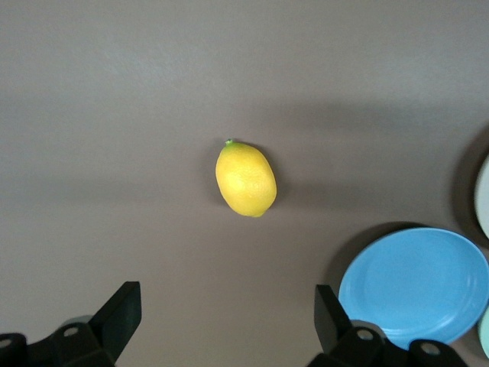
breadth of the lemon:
72 millimetres
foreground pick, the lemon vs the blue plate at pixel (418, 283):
the lemon
